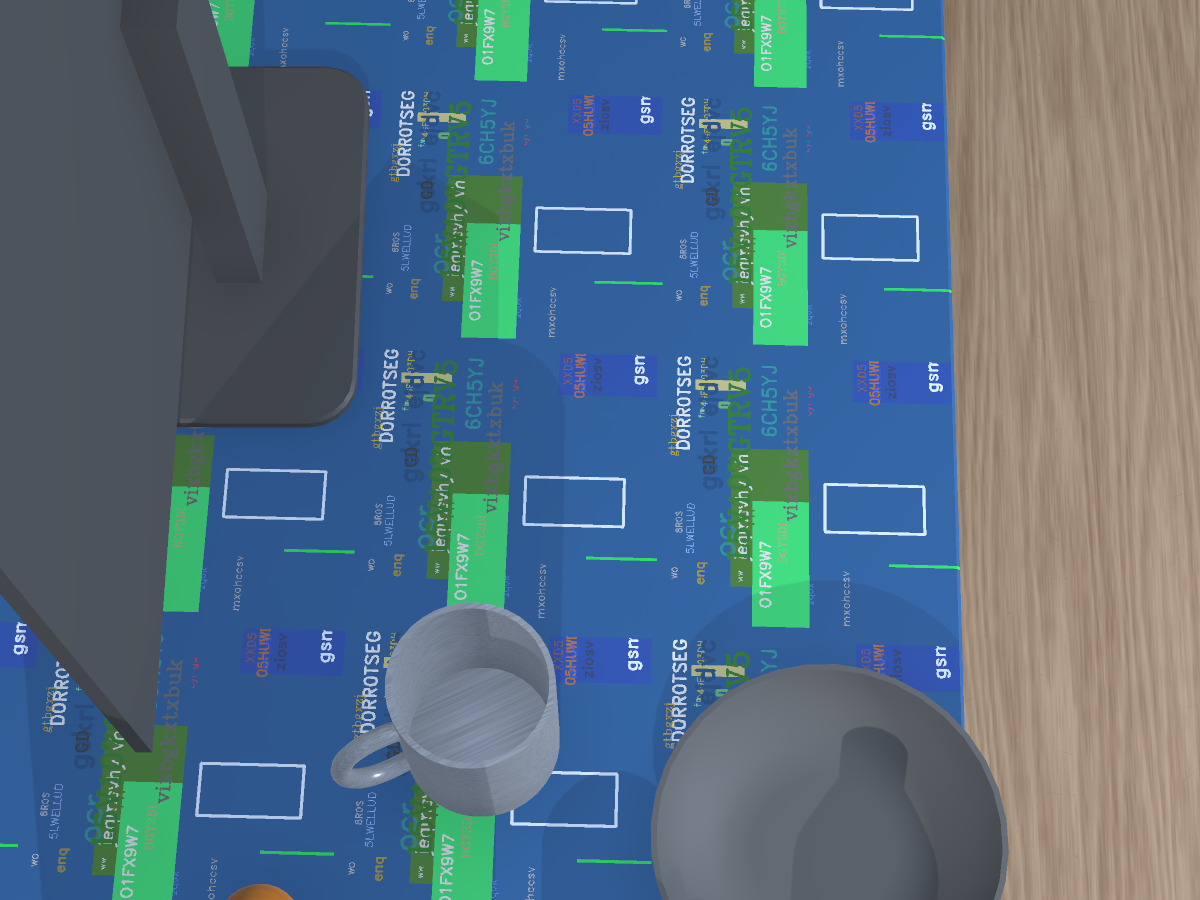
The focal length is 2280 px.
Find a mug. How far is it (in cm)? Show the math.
Pixel: (465, 712)
Edges: (385, 688), (559, 729)
Apparent size = √((559 − 385)² + (729 − 688)²) = 179 px
Physical size ≈ 8.8 cm
Distance from the camera = focal length × physical size ÷ apparent size = 2280 × 8.8 ÷ 179 = 112.1 cm
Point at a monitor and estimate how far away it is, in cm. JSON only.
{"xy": [112, 291], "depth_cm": 100.2}
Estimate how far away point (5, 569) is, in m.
0.825
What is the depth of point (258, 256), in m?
1.249
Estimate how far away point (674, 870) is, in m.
1.133
